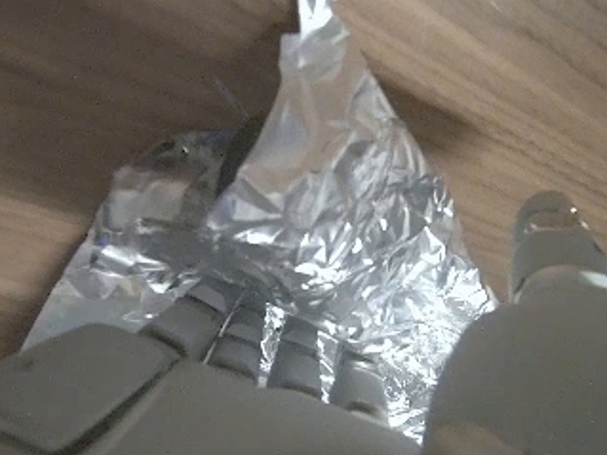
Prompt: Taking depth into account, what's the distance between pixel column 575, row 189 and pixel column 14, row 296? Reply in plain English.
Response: Pixel column 575, row 189 and pixel column 14, row 296 are 25.6 centimetres apart.

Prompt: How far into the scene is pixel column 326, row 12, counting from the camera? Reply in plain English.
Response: The depth of pixel column 326, row 12 is 12.8 centimetres.

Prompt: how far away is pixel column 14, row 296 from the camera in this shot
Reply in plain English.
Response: From the viewpoint of this photo, pixel column 14, row 296 is 20.3 centimetres away.

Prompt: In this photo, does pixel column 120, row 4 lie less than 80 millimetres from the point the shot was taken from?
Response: No

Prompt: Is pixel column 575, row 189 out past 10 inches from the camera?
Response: No

